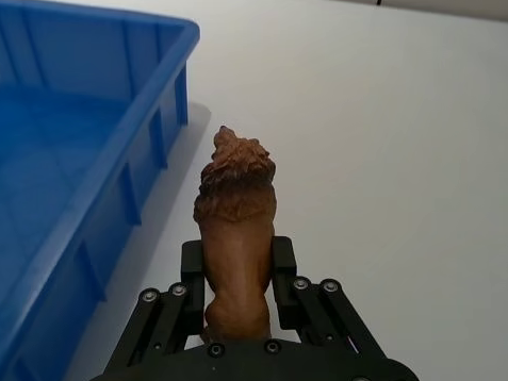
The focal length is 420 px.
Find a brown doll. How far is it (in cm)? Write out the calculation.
Pixel: (236, 199)
Endpoints: (201, 232), (273, 235)
Apparent size = sqrt((273 - 201)^2 + (235 - 232)^2) = 72 px
Actual size ≈ 2.9 cm
Depth = focal length * actual size / apparent size = 420 * 2.9 / 72 = 16.9 cm
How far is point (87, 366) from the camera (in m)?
0.18
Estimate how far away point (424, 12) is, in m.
0.43
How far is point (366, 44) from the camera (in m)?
0.40
